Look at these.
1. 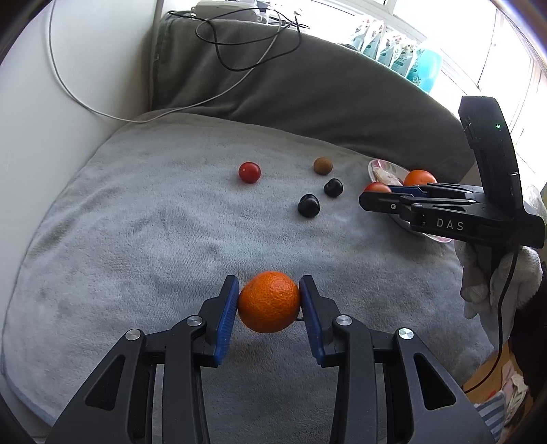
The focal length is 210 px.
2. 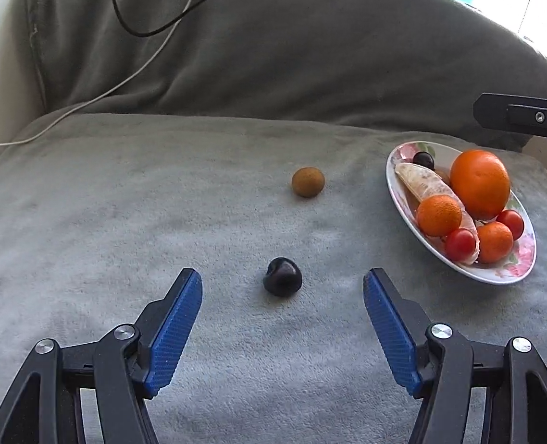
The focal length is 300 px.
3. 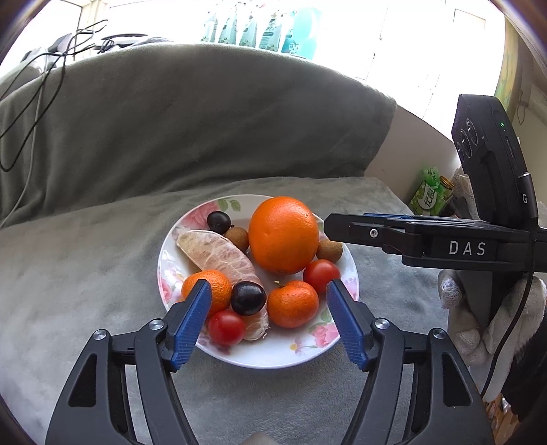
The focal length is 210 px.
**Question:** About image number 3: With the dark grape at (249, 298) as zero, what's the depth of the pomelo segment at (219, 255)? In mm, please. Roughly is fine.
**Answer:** 40 mm

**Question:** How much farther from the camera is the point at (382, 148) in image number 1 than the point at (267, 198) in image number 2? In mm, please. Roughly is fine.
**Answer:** 155 mm

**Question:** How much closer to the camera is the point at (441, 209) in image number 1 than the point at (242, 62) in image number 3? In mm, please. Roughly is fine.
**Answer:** 94 mm

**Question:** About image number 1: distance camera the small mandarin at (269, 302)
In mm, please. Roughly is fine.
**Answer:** 100 mm

